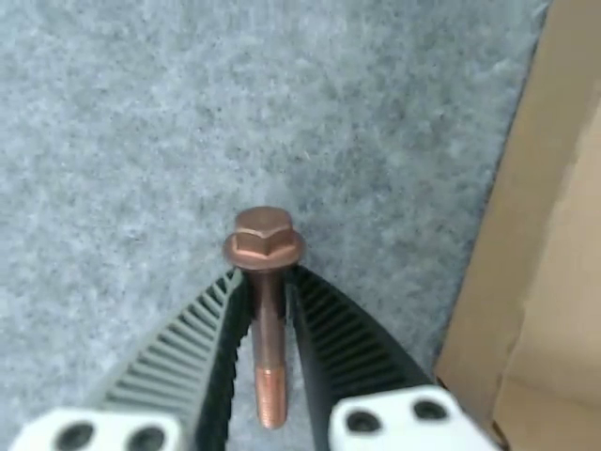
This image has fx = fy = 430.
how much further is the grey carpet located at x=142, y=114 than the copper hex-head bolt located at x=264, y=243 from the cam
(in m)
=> 0.027 metres.
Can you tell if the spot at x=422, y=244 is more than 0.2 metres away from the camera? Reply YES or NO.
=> NO.
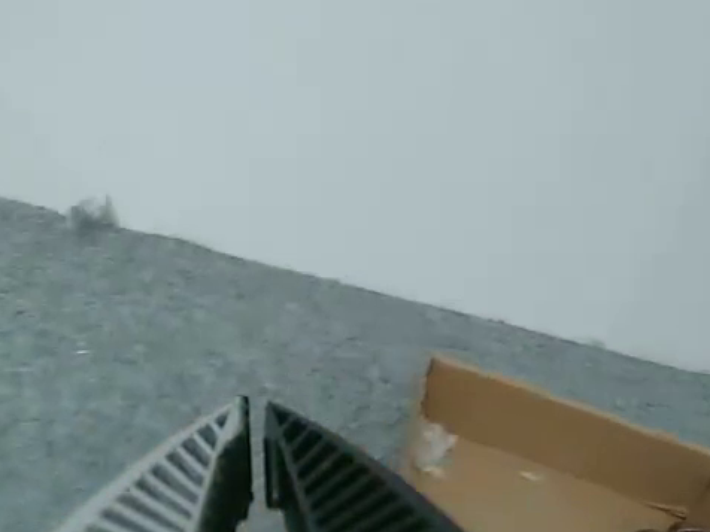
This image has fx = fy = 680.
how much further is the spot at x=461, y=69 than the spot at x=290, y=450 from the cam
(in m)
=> 0.306 metres.
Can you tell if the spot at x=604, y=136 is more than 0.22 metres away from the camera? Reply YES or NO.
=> YES.
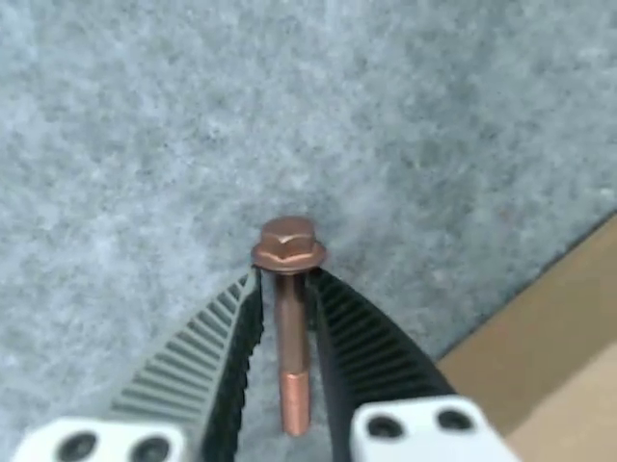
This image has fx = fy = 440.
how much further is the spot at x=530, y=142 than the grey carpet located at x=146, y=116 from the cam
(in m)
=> 0.020 metres.
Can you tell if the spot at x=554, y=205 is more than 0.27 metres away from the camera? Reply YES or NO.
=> NO.
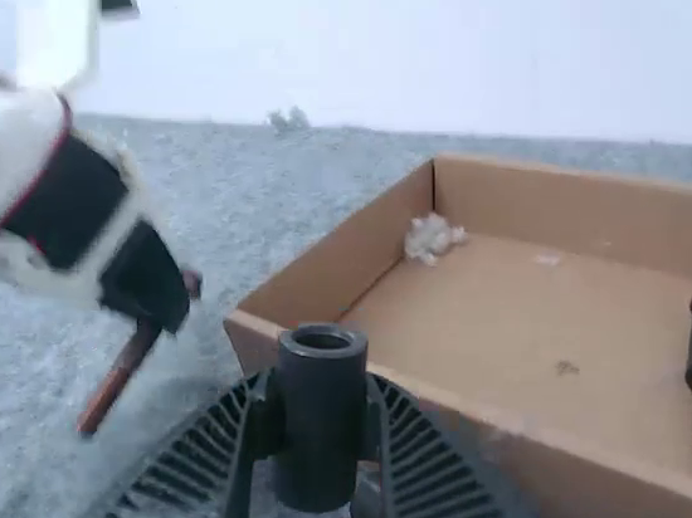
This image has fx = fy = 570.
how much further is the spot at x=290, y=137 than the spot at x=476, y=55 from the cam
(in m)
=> 0.063 metres.
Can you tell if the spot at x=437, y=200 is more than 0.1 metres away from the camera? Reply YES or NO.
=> YES.
